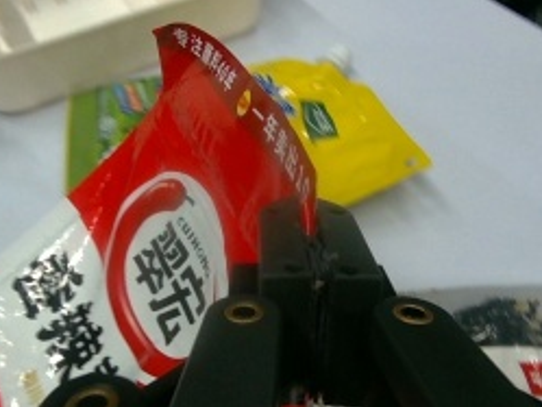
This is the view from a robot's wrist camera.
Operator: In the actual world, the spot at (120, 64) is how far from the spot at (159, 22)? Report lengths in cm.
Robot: That's roughly 4.0cm.
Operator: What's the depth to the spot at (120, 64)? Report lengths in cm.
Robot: It's 33.1cm away.
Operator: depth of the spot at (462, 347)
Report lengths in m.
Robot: Somewhere near 0.065m.
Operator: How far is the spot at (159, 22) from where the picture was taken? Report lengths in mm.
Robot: The spot at (159, 22) sits about 323mm away.
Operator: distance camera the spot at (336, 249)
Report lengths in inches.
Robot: Close to 3.4in.
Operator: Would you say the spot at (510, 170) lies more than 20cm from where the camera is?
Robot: yes
